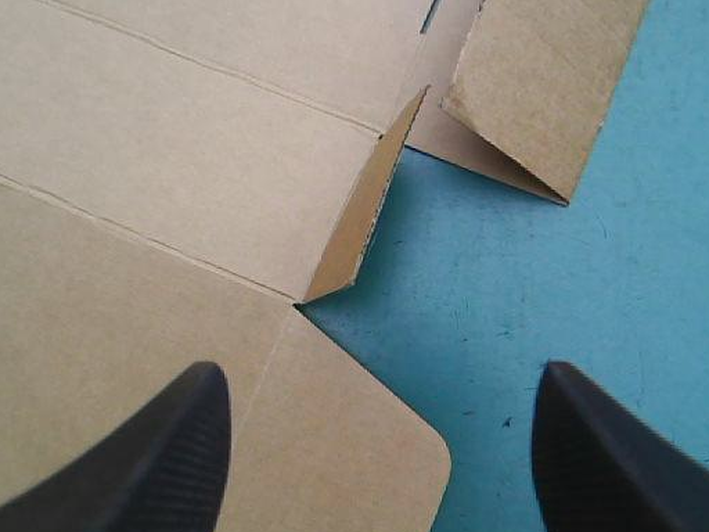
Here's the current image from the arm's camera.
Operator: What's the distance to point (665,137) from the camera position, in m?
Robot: 0.341
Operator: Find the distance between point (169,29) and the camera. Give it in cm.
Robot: 37.1
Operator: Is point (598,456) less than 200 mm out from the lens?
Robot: Yes
